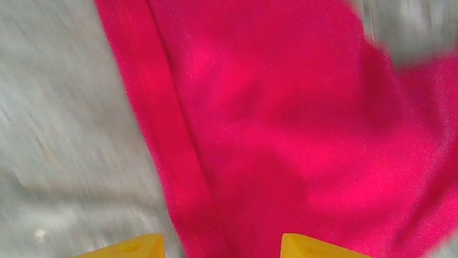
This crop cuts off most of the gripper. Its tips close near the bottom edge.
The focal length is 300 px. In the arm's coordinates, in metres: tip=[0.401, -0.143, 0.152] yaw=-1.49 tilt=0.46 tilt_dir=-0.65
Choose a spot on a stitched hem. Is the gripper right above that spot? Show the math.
Stitched hem: pixel (162, 130)
Where the gripper would land: (164, 168)
Gap right in the image ~ -0.002 m
Gap up in the image ~ 0.027 m
Image right, in the arm's axes = (cos(yaw), sin(yaw)) = (cos(-1.49), sin(-1.49)) = (0.081, -0.997)
Image up, in the arm's axes = (-sin(yaw), cos(yaw)) = (0.997, 0.081)
Move = gap right * image right + gap up * image up = -0.002 * (0.081, -0.997) + 0.027 * (0.997, 0.081) = (0.027, 0.004) m
New position = tip + move = (0.401, -0.143) + (0.027, 0.004) = (0.428, -0.139) m
Distance to move = sqrt(0.027**2 + 0.004**2) = 0.027 m
Lined up (within 0.02 m)? 0.027 >= 0.02, so no
